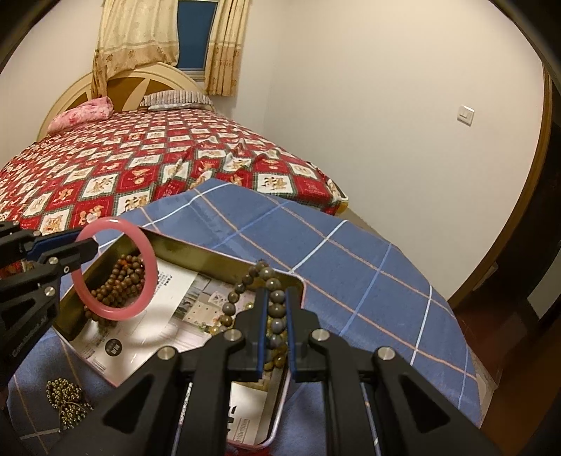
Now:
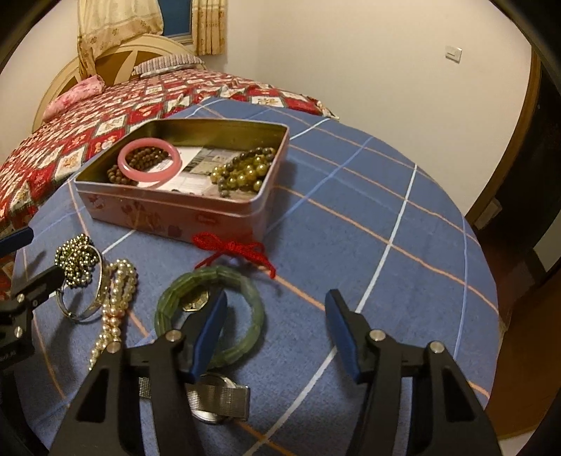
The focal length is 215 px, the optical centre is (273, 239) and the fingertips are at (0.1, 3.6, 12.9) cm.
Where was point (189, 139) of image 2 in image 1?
[182, 253]
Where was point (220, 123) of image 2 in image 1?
[217, 255]
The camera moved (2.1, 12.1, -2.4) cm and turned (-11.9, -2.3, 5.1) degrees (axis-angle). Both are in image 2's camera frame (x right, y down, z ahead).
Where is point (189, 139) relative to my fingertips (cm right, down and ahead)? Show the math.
Same point in image 1: (182, 253)
Lens distortion: too large to triangulate
Estimated depth ≈ 25.4 cm
Right of the camera ≈ -11.5 cm
Down from the camera ≈ -13.6 cm
Offset = (right, down, depth) - fingertips = (-11.5, -13.6, 25.4) - (0.1, 3.6, 12.9) = (-11.6, -17.2, 12.5) cm
Is that point where the fingertips would close? no
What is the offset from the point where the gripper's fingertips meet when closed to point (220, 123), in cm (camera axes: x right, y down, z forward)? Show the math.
Same point in image 1: (217, 255)
Lens distortion: too large to triangulate
Estimated depth ≈ 23.1 cm
Right of the camera ≈ -6.5 cm
Down from the camera ≈ -14.2 cm
Offset = (right, down, depth) - fingertips = (-6.5, -14.2, 23.1) - (0.1, 3.6, 12.9) = (-6.6, -17.8, 10.2) cm
Is that point where the fingertips would close? no
